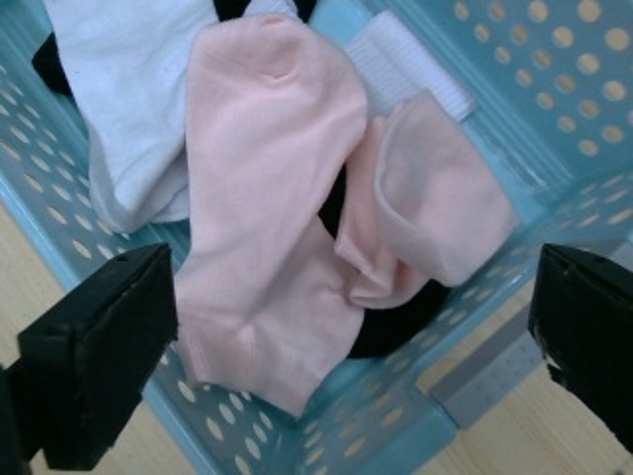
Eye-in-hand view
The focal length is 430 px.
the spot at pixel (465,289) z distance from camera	19.6 centimetres.
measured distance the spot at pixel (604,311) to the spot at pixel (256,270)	11.7 centimetres.
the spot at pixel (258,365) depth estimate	17.2 centimetres.
